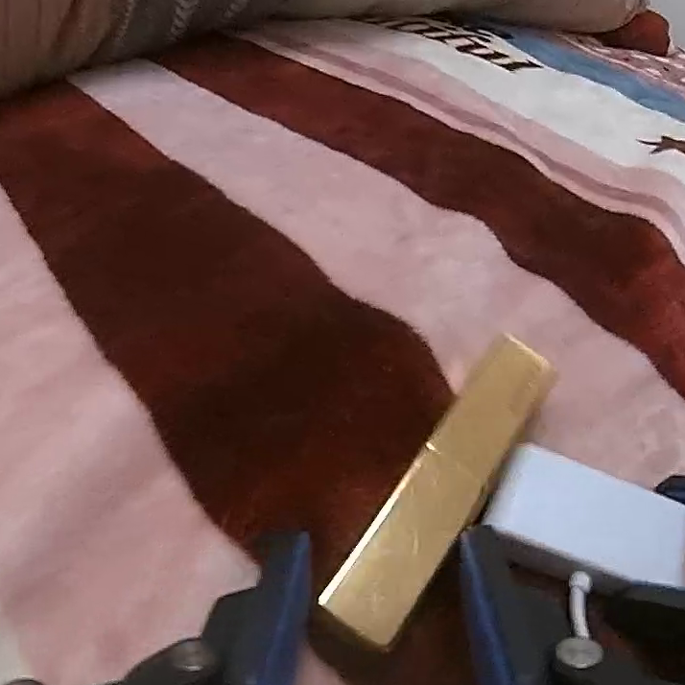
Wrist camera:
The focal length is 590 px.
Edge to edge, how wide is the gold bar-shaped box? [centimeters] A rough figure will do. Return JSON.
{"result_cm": 2}
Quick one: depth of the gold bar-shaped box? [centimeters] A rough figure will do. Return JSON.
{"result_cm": 11}
